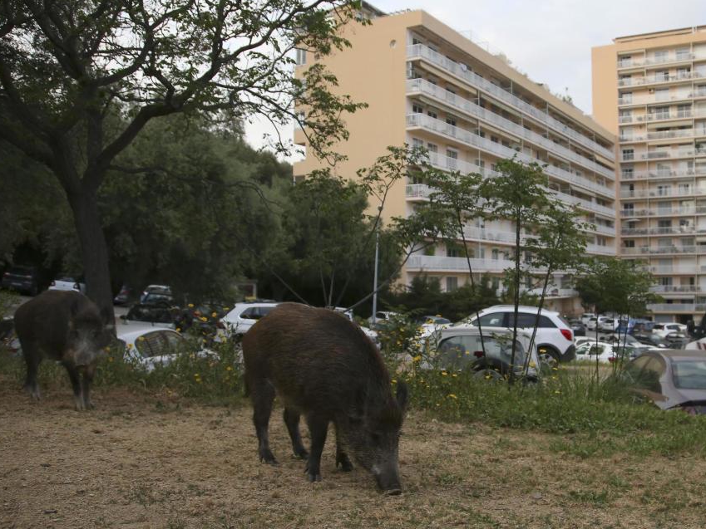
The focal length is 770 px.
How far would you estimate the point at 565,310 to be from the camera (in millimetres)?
75983

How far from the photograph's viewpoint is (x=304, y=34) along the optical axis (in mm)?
13131

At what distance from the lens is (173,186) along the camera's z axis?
15.3 meters

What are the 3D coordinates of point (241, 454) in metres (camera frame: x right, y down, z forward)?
(-1.01, 1.72, 6.94)

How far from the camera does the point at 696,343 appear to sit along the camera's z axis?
16669mm

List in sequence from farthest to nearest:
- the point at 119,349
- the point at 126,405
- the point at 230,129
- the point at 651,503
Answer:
1. the point at 230,129
2. the point at 119,349
3. the point at 126,405
4. the point at 651,503

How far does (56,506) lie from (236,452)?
2.15m

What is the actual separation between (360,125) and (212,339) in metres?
43.4

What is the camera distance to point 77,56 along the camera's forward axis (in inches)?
468

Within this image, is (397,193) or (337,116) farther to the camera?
(397,193)

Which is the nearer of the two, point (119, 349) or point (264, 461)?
point (264, 461)

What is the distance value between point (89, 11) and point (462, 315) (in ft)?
27.5

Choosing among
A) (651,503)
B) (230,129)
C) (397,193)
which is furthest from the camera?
(397,193)

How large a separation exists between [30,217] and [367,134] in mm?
29187

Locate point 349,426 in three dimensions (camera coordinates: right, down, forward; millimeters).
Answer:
(-25, 1227, 5822)

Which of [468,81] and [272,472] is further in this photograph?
[468,81]

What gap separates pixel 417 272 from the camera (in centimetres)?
5120

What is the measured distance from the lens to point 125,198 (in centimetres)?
3026

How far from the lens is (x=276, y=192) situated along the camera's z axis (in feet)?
132

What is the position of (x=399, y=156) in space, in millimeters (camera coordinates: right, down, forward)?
(738, -1714, 12214)

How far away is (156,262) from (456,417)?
86.8 ft

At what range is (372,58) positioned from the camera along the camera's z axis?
52786mm

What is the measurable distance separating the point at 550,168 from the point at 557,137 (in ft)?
18.9
